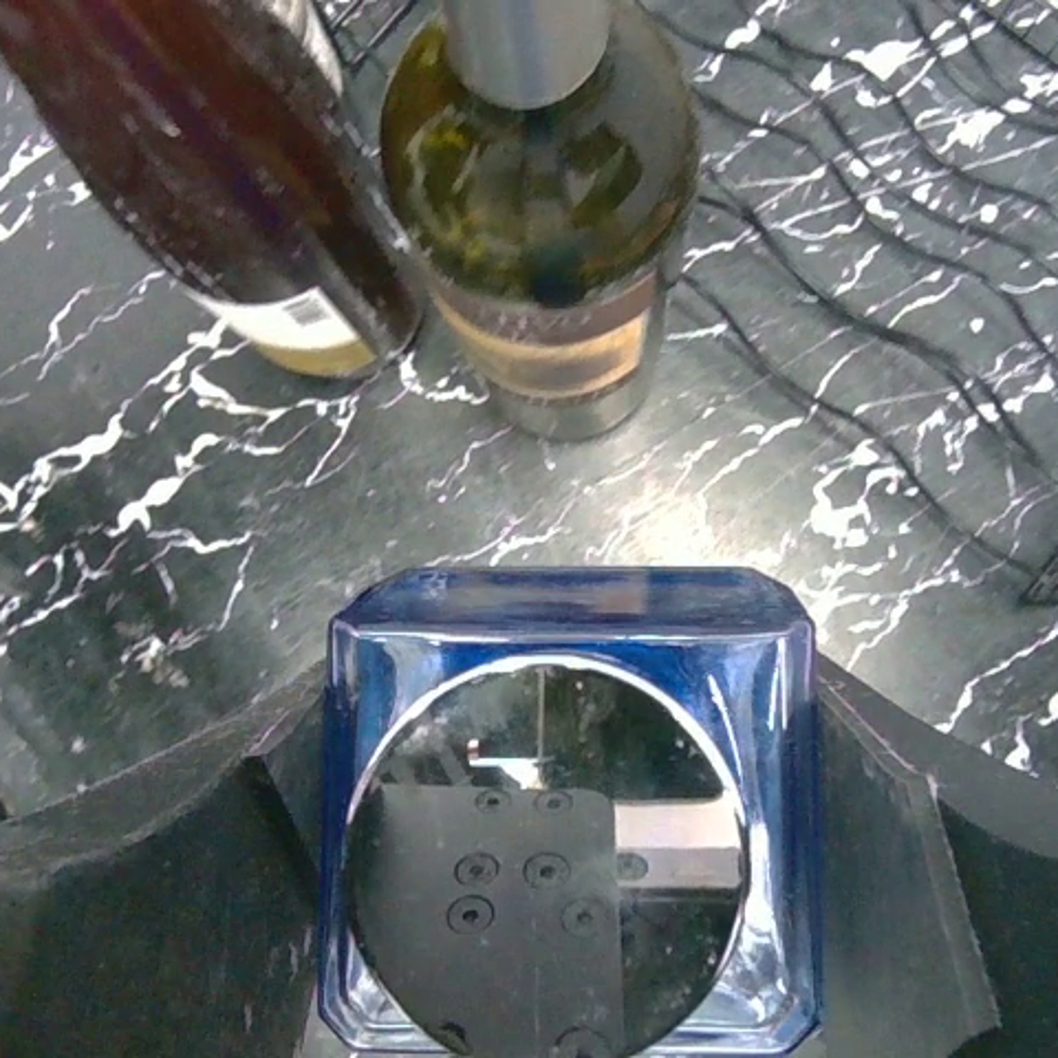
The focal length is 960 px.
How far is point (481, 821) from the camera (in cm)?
11.5
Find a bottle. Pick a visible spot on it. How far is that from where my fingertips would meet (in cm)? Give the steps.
Where the fingertips would meet: pixel (578, 661), depth ≈ 14.9 cm
Bottle: pixel (538, 131), depth ≈ 18.1 cm
Ahead = object depth − fingertip depth = 18.1 − 14.9 = 3.2 cm
Right of the fingertips ≈ -0.8 cm
Down from the fingertips ≈ -9.6 cm
Distance = √(ahead² + right² + down²) = √(3.2² + (-0.8)² + (-9.6)²) = 10.2 cm
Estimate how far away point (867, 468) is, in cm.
39.3
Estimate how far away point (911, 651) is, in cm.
38.7
